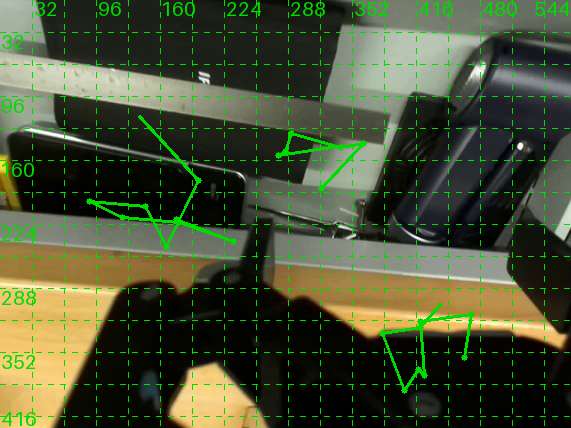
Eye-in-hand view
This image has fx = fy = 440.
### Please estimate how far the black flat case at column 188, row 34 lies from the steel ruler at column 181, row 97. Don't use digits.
Five centimetres.

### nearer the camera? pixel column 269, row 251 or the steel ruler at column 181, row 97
Pixel column 269, row 251.

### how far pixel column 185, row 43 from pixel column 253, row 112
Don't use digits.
Seven centimetres.

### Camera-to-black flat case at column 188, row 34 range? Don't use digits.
Thirty-one centimetres.

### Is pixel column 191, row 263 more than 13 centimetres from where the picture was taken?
Yes.

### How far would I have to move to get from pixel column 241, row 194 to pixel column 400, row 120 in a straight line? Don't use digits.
Fifteen centimetres.

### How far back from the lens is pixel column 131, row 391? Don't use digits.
Eight centimetres.

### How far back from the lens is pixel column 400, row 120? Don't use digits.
Thirty-six centimetres.

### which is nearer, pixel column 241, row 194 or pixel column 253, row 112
Pixel column 253, row 112.

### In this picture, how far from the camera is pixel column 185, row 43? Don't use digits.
Thirty-one centimetres.

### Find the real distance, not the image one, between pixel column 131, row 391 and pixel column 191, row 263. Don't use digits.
Twenty-four centimetres.

